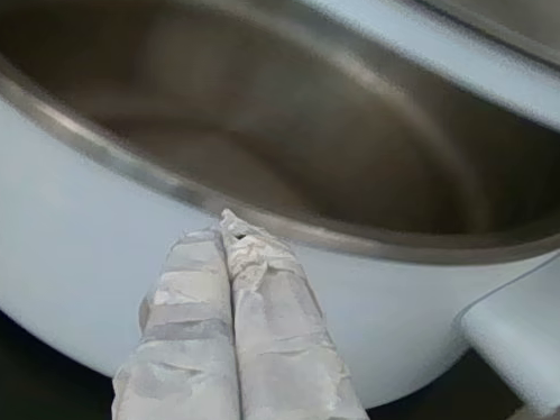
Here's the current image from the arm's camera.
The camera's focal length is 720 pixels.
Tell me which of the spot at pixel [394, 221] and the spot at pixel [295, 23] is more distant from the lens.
The spot at pixel [295, 23].
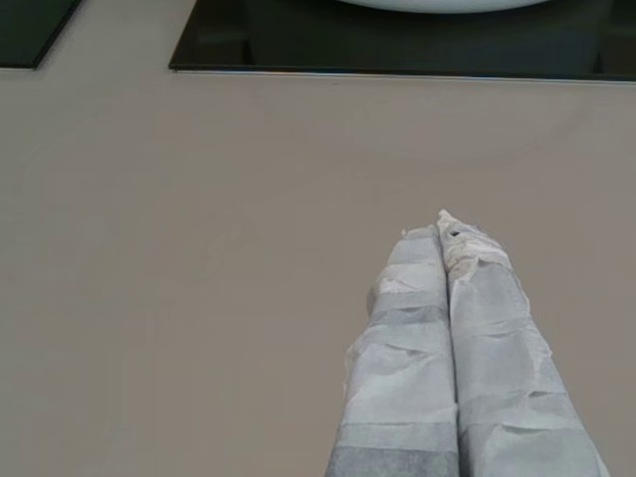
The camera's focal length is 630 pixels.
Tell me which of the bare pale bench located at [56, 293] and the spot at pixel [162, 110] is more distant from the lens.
The spot at pixel [162, 110].
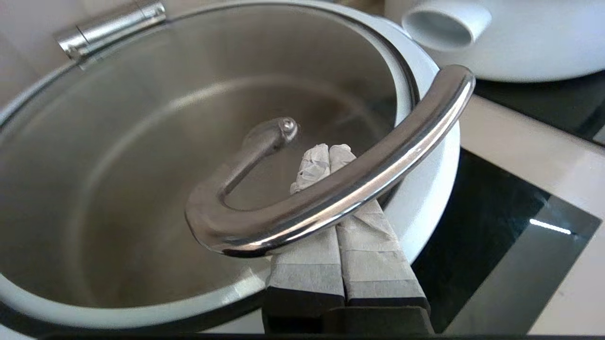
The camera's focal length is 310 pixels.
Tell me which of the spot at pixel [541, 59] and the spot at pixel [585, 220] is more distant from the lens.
The spot at pixel [541, 59].
